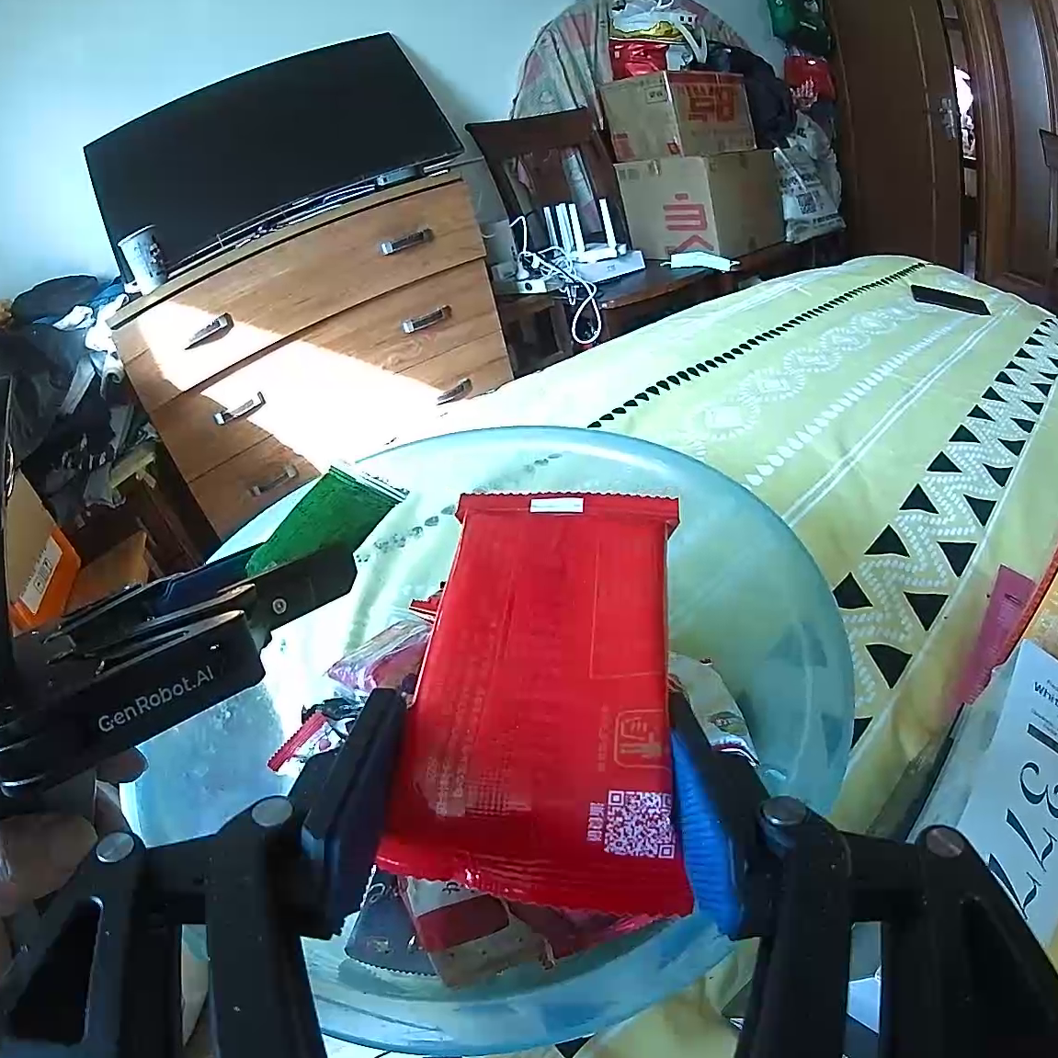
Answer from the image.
What's the distance from my viewpoint to the red packet near (533, 783)?
4.0 inches

Width across the red packet near (533, 783), please.
2.1 inches

